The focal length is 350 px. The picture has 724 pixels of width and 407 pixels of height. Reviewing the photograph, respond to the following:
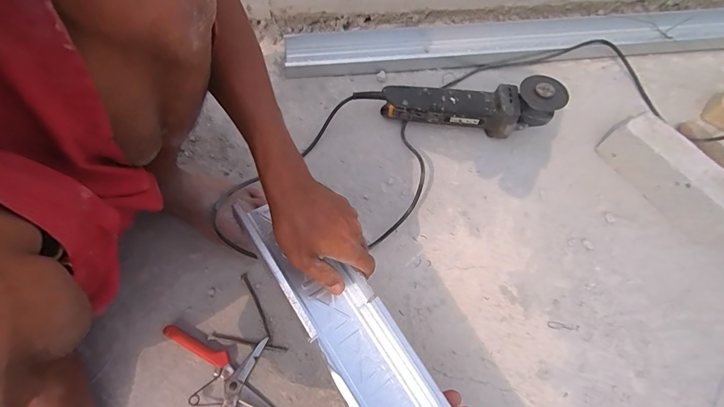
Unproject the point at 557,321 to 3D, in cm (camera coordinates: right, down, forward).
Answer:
(26.4, 15.9, 47.7)

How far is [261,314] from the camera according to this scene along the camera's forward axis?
1.527 ft

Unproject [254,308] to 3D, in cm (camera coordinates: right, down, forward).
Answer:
(-14.3, 14.0, 46.9)

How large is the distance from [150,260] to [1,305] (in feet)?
1.334

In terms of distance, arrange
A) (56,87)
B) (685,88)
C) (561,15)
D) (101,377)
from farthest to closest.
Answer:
1. (561,15)
2. (685,88)
3. (101,377)
4. (56,87)

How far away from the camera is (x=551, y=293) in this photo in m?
0.493

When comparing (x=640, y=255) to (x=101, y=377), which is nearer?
(x=101, y=377)

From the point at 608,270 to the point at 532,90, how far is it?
28.7cm

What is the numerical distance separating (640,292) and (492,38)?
0.523m

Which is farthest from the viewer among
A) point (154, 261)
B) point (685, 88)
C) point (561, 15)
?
point (561, 15)

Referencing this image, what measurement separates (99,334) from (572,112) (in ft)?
2.692

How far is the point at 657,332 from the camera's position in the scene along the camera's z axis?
1.558 feet

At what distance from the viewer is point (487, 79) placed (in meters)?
0.693

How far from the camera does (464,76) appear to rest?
67.6 cm

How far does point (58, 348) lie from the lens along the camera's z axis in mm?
204

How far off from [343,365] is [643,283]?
44.9 centimetres

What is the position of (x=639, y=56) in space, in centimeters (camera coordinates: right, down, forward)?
(55.6, -29.4, 70.6)

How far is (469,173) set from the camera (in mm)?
579

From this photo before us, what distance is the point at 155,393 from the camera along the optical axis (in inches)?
16.54

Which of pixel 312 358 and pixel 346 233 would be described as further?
pixel 312 358

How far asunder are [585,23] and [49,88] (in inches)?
33.89

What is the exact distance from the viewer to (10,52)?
0.552ft

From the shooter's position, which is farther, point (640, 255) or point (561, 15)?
point (561, 15)
